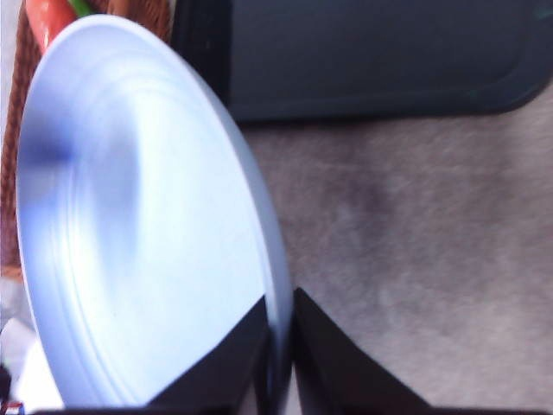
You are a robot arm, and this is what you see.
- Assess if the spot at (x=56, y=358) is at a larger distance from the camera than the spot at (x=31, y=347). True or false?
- False
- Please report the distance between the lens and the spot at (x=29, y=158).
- 20.0 centimeters
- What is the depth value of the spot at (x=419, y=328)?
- 18.5 centimeters
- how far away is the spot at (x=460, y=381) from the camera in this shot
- 17.1 centimeters
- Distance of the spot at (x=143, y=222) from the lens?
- 17.8 centimeters
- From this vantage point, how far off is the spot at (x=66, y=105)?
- 17.9 centimeters
